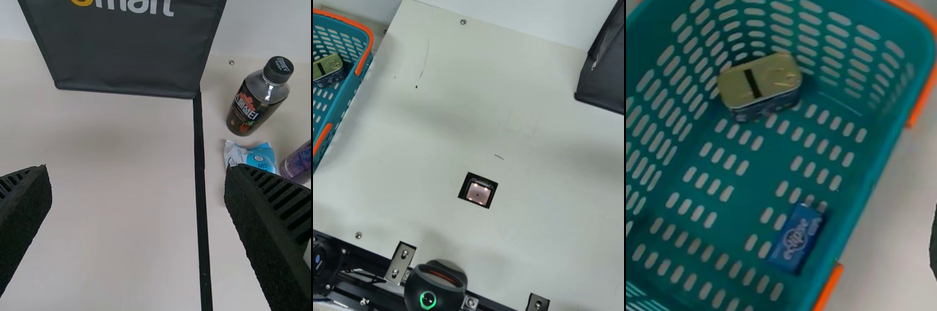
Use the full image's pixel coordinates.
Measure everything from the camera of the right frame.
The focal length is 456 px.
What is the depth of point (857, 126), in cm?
58.8
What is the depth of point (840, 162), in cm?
57.1
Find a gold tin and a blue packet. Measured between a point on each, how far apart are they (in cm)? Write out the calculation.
Gold tin: at (760, 81), depth ≈ 55.6 cm
Blue packet: at (795, 238), depth ≈ 51.4 cm
Gap in the image plane ≈ 19.0 cm
Depth gap = 55.6 - 51.4 = 4.2 cm
Straight-line distance = √(gap in the image plane² + depth gap²) = √(19.0² + 4.2²) = 19.5 cm
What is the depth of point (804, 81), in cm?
60.5
